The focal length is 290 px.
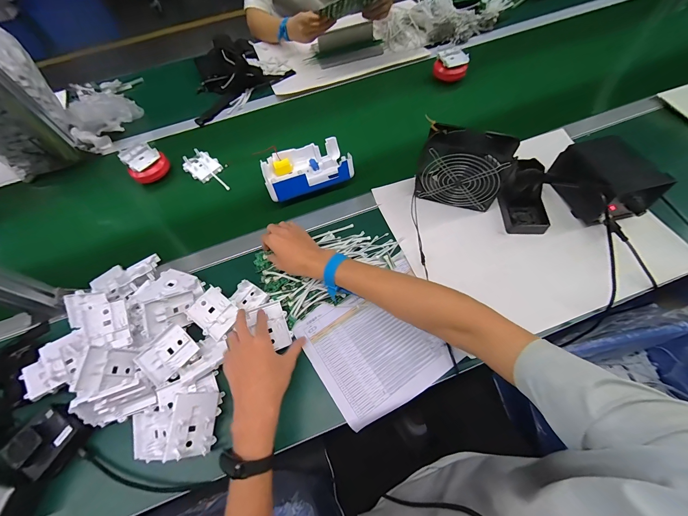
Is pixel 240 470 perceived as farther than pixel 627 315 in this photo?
No

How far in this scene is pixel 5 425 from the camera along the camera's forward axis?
0.44m

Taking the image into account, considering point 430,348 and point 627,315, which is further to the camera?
point 627,315

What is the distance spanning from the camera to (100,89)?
84.2 cm

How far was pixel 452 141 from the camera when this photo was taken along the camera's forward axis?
1.598ft

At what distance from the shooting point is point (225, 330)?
484 mm

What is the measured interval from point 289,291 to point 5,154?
74.5 centimetres

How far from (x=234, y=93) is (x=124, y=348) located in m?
0.73

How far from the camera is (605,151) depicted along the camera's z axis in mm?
512

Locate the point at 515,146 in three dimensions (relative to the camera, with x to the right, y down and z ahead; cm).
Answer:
(28.3, -18.4, 47.9)

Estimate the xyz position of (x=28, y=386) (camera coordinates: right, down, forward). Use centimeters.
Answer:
(-48.9, 19.8, 44.9)

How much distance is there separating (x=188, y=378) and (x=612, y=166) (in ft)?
2.62

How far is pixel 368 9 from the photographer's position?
795mm

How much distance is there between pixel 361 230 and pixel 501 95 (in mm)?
1127

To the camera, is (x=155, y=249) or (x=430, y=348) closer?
(x=430, y=348)

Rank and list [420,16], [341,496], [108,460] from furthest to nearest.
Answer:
[420,16], [341,496], [108,460]

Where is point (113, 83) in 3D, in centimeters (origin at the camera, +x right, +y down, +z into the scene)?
(-67.7, -51.1, 85.1)

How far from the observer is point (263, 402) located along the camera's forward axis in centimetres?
37.1

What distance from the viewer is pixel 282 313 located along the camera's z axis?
1.624ft

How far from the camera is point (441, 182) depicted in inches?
21.63

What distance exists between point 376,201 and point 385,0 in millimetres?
588

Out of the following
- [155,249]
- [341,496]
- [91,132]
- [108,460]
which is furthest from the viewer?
[155,249]

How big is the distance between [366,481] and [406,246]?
0.51 metres
